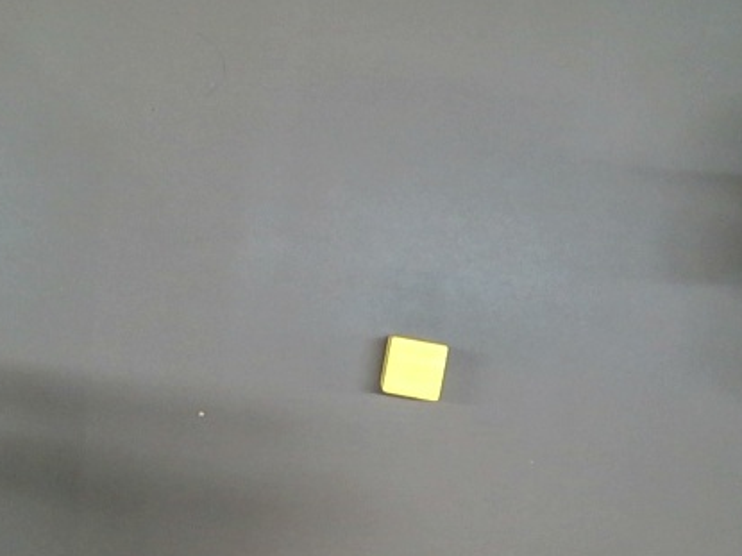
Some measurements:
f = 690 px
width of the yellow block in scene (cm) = 5
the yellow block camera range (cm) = 60
